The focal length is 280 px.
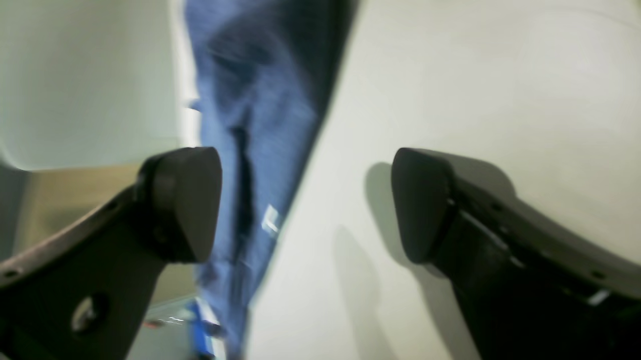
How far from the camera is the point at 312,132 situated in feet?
0.567
